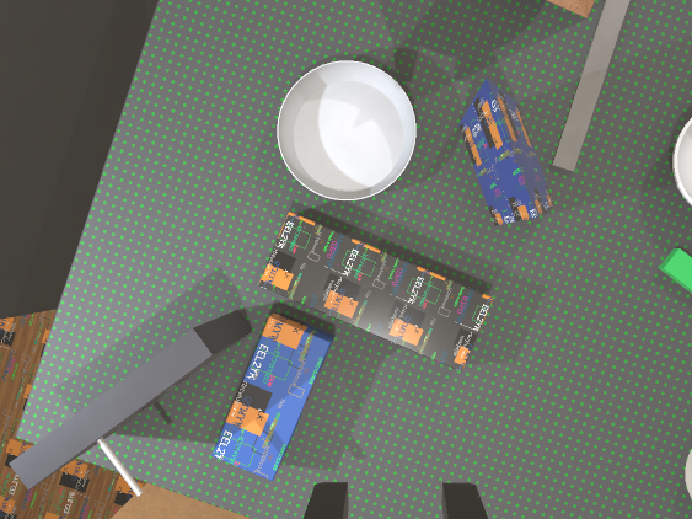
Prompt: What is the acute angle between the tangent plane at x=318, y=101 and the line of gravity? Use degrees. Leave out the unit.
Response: 90

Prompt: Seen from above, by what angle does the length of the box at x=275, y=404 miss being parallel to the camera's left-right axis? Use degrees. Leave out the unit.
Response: 67

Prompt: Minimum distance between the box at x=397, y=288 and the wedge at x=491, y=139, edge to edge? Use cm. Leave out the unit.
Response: 6.0

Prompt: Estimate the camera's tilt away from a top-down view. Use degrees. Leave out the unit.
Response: 5

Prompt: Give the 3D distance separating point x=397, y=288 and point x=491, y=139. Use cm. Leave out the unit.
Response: 14.3

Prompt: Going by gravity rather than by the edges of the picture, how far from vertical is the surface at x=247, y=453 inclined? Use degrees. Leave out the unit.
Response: 90

